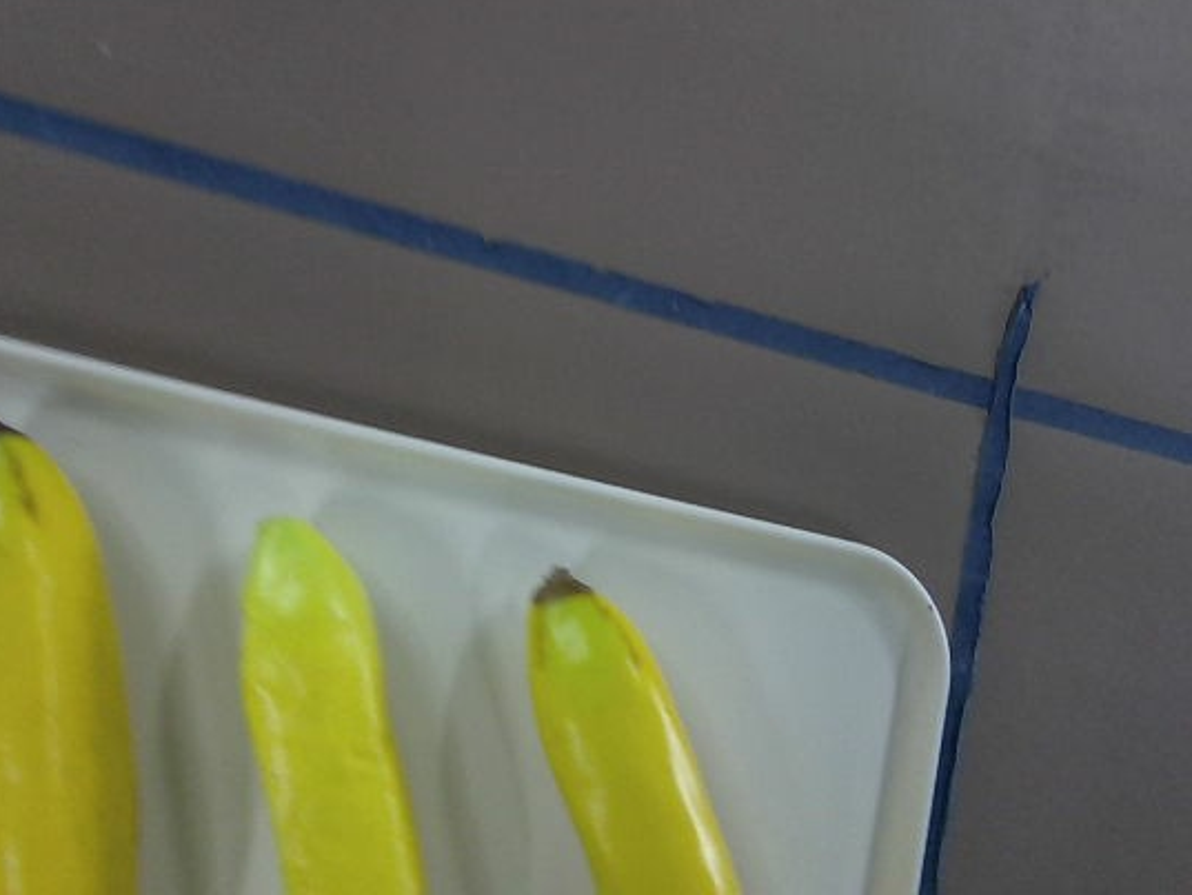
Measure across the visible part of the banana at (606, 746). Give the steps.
Actual size ≈ 3.4 cm
Edges: (551, 767), (680, 719)
Size in pixels = √((680 − 551)² + (767 − 719)²) = 138 px
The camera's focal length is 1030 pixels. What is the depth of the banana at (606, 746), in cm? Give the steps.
Distance from the camera = focal length × actual size / size in pixels = 1030 × 3.4 / 138 = 25.4 cm
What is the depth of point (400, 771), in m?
0.251
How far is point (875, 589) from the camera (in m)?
0.304
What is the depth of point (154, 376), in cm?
26.4
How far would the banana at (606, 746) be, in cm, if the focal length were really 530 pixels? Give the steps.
Distance from the camera = focal length × actual size / size in pixels = 530 × 3.4 / 138 = 13.1 cm
